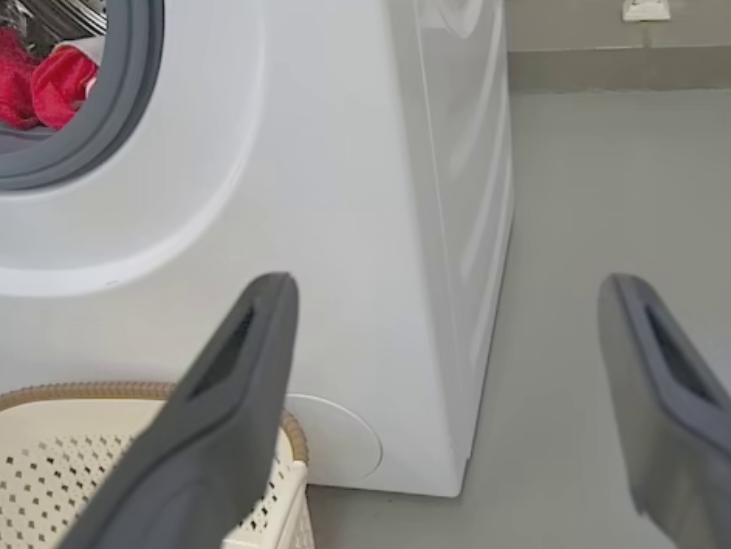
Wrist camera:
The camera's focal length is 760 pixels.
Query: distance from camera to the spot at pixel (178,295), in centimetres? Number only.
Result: 52.5
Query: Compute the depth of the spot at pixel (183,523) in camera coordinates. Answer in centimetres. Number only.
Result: 7.2
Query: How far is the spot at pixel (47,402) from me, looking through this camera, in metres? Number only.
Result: 0.602
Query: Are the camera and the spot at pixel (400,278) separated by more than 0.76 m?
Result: no
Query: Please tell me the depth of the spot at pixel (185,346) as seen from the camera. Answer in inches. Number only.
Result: 21.9
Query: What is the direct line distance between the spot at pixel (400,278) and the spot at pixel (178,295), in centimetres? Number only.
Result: 15.8
